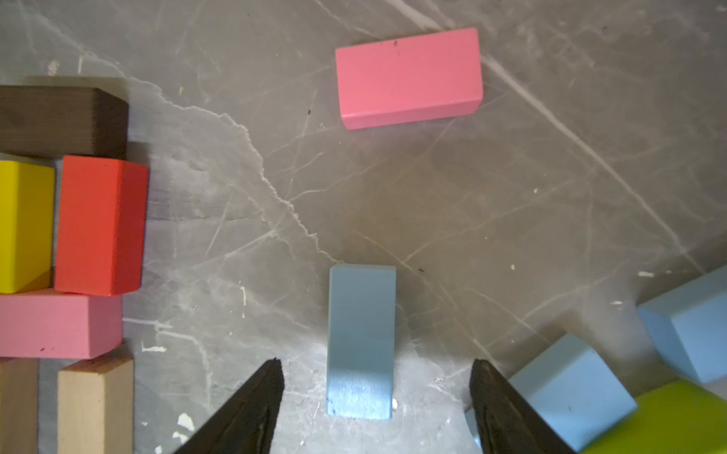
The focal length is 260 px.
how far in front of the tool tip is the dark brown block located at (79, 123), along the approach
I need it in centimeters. 6.4 centimeters
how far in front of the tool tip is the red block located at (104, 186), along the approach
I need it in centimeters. 5.0 centimeters
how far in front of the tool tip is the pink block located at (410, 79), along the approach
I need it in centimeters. 6.1 centimeters
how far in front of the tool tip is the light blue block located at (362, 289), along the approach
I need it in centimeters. 2.3 centimeters
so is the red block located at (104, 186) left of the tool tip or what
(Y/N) Y
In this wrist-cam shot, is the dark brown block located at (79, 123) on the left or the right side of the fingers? left
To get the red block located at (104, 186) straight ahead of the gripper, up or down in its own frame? up
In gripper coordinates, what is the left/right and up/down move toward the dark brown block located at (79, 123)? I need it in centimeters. left by 13.8 centimeters, up by 7.5 centimeters
